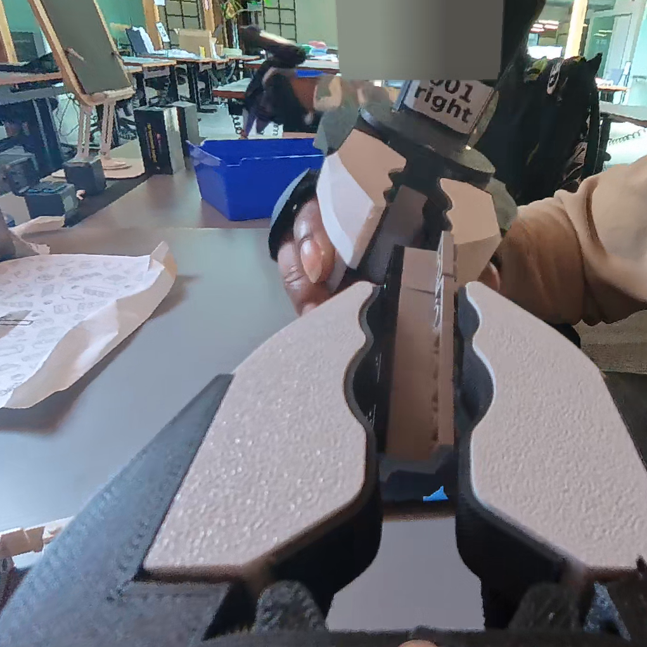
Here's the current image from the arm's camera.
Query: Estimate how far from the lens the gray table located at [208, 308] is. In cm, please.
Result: 52.3cm
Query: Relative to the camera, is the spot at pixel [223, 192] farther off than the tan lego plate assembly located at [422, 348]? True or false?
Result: true
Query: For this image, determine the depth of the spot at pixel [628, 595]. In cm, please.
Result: 5.5cm
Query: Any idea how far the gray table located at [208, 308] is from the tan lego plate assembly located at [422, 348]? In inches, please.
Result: 16.6in
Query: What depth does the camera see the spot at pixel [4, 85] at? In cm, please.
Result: 298.3cm
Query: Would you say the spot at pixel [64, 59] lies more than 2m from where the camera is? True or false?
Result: false
